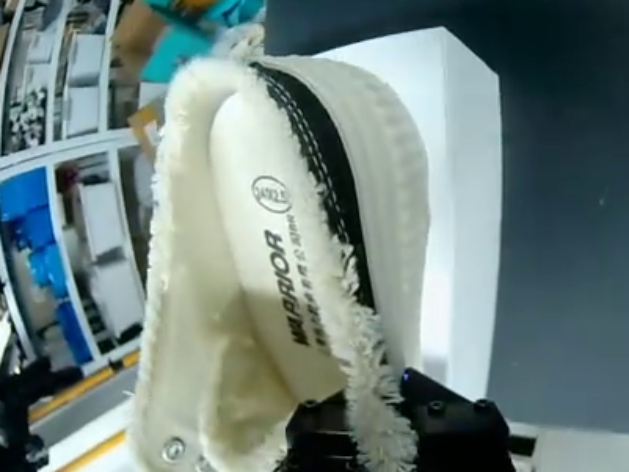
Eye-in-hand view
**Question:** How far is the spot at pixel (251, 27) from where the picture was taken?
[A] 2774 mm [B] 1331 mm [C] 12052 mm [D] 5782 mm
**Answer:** B

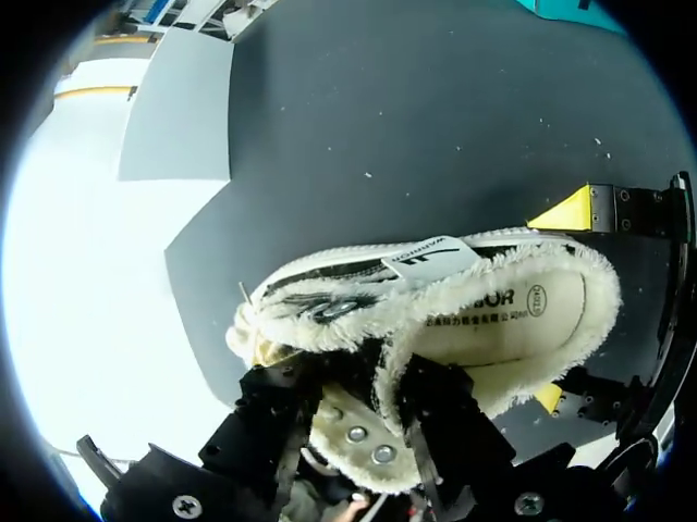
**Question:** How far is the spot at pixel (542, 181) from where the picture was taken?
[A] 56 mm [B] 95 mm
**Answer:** B

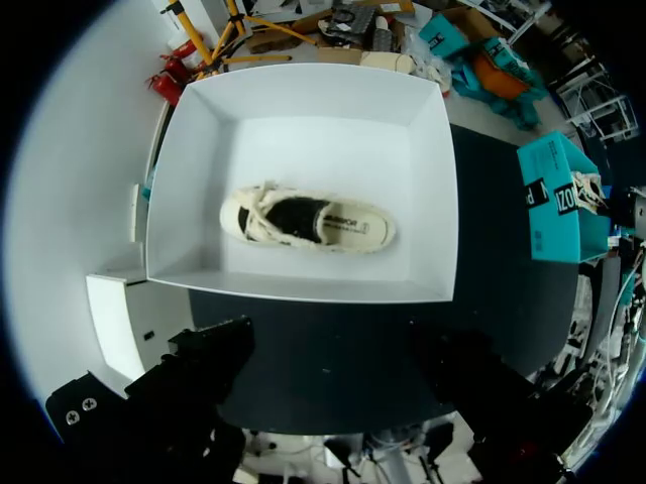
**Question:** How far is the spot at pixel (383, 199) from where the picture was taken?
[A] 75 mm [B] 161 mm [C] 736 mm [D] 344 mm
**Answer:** D

